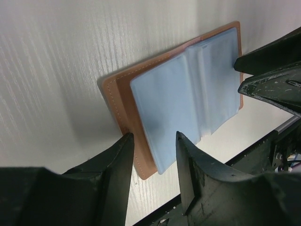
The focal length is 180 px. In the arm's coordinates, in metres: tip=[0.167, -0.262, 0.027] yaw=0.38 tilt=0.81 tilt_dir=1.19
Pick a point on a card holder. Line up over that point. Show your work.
Card holder: at (187, 94)
Going straight down, the gripper lands at: (150, 134)
Gap right in the image ≈ 0.040 m
Gap up in the image ≈ 0.029 m
Image right, in the arm's axes = (cos(yaw), sin(yaw)) = (cos(0.38), sin(0.38)) = (0.929, 0.371)
Image up, in the arm's axes = (-sin(yaw), cos(yaw)) = (-0.371, 0.929)
Move = gap right × image right + gap up × image up = 0.040 × (0.929, 0.371) + 0.029 × (-0.371, 0.929) = (0.026, 0.042) m
Target = tip + move = (0.167, -0.262) + (0.026, 0.042) = (0.193, -0.220) m
Distance to move = √(0.026² + 0.042²) = 0.049 m
Lined up before the move (within 0.02 m)? 0.049 ≥ 0.02, so no
